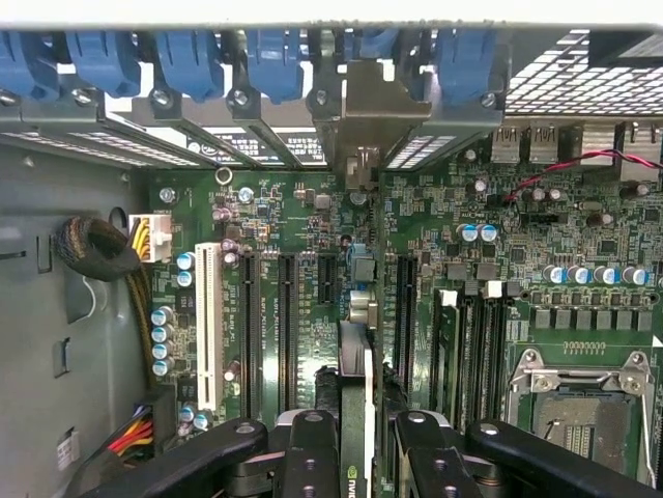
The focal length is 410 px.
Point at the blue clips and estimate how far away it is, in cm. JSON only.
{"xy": [274, 57], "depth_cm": 8.7}
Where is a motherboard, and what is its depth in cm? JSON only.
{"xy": [310, 208], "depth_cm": 21.2}
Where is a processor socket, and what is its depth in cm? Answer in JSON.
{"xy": [581, 406], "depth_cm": 21.5}
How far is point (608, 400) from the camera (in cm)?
21.4
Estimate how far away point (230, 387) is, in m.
0.22
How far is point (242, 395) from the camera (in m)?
0.22
